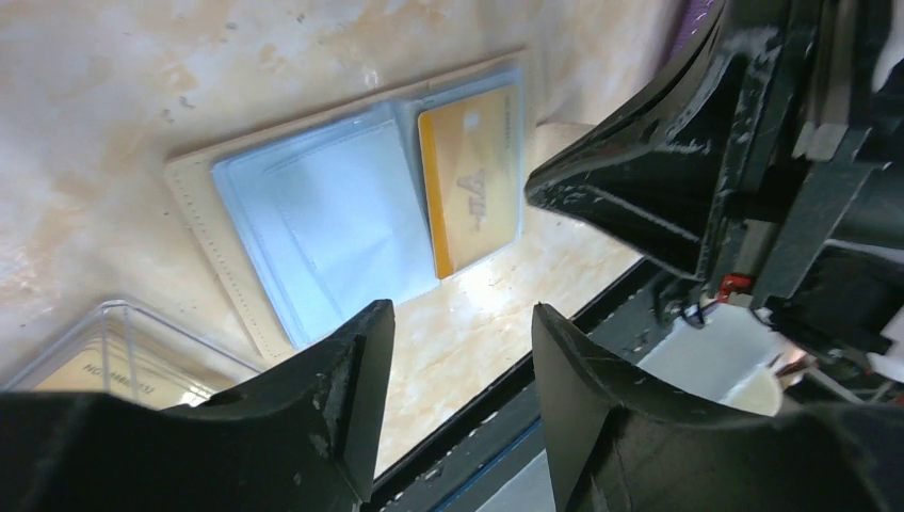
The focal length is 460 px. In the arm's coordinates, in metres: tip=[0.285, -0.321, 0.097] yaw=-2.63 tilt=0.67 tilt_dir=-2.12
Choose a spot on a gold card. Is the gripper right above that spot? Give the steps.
Gold card: pixel (469, 130)
Where the gripper would land: (362, 223)
Gap right in the picture ≈ 0.058 m
Gap up in the picture ≈ 0.032 m
Picture right, in the arm's axes = (cos(yaw), sin(yaw)) = (cos(-2.63), sin(-2.63)) = (-0.872, -0.490)
Picture up, in the arm's axes = (-sin(yaw), cos(yaw)) = (0.490, -0.872)
Move = gap right * picture right + gap up * picture up = 0.058 * (-0.872, -0.490) + 0.032 * (0.490, -0.872) = (-0.035, -0.056) m
Goal = tip + move = (0.285, -0.321) + (-0.035, -0.056) = (0.250, -0.377) m
Length of the move = sqrt((-0.035)^2 + (-0.056)^2) = 0.066 m
Lined up (within 0.02 m)? 0.066 >= 0.02, so no
